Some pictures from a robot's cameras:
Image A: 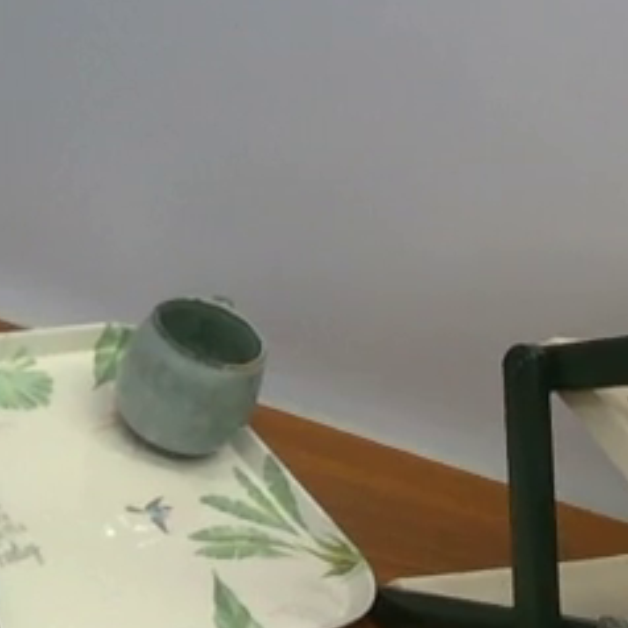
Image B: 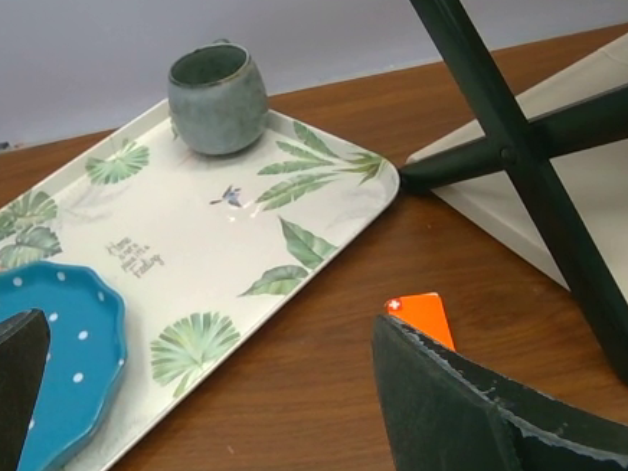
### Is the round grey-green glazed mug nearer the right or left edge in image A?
left

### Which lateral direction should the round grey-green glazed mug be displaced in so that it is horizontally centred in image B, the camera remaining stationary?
right

